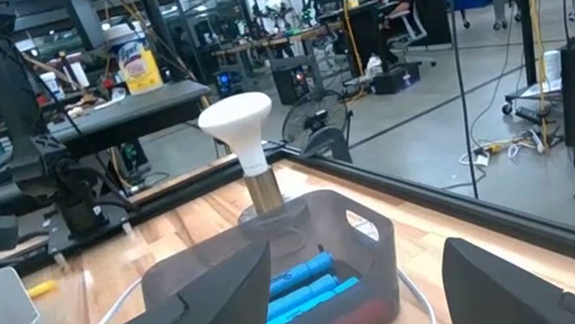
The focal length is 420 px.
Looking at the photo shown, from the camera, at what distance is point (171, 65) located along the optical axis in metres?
1.49

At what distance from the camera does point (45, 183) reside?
663 mm

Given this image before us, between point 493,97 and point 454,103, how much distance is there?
1.043ft

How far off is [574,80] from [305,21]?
2.99m

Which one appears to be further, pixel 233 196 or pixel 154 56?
pixel 154 56

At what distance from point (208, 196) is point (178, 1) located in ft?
13.00

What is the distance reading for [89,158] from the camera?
997 millimetres

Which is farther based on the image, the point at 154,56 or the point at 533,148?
the point at 533,148

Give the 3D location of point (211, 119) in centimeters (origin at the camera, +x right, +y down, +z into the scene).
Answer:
(-9.1, -5.1, 52.6)

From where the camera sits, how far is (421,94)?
4038mm

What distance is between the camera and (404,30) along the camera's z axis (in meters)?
4.17

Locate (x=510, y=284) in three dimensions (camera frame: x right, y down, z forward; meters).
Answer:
(0.041, 0.023, 0.074)

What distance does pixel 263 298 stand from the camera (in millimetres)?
92

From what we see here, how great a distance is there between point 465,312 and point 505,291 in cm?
1.8

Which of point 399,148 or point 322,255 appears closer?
point 322,255

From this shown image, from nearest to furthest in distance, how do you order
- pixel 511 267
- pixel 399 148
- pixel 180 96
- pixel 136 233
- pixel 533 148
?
pixel 511 267 → pixel 136 233 → pixel 180 96 → pixel 533 148 → pixel 399 148

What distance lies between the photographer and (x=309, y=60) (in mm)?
4374

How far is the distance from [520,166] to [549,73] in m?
0.51

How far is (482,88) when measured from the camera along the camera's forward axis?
3.57 meters

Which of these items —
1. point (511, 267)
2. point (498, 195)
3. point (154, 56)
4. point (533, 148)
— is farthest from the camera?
point (533, 148)

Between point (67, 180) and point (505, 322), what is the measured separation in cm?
71.2

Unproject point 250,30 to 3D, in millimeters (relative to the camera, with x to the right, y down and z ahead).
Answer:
(-386, -1402, 4648)

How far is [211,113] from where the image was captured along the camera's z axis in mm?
542
